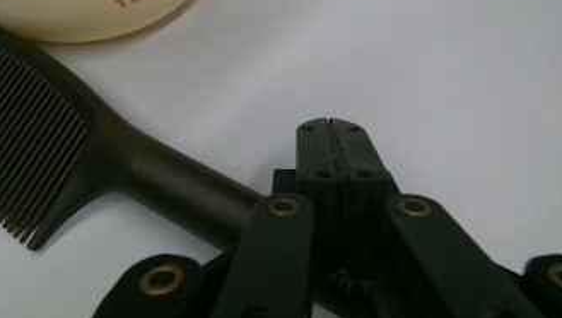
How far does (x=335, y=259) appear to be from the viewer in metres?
0.082

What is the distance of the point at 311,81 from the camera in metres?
0.137

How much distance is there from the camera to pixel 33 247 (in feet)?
0.361

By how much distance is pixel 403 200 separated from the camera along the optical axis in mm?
72

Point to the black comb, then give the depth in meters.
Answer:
[43, 139], 0.118 meters

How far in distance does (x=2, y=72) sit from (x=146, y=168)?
6.7 centimetres

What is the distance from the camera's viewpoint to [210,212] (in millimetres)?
91

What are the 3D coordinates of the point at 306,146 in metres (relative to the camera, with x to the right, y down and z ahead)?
(0.006, -0.003, 0.089)

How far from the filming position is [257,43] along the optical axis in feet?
0.479

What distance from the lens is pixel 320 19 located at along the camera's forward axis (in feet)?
0.497

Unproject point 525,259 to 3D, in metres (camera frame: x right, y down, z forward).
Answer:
(0.073, 0.030, 0.106)

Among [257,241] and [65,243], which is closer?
[257,241]

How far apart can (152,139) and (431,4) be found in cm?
12.8

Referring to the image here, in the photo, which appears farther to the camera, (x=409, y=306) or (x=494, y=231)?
(x=494, y=231)

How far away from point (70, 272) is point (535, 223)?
0.139 meters

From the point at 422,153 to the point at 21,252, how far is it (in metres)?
0.127

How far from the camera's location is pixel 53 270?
0.356 feet

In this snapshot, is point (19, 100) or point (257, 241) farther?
point (19, 100)
